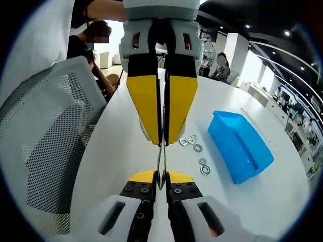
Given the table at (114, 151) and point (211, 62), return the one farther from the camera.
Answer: point (211, 62)
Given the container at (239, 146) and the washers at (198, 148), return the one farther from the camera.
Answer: washers
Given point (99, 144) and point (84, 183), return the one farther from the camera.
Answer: point (99, 144)
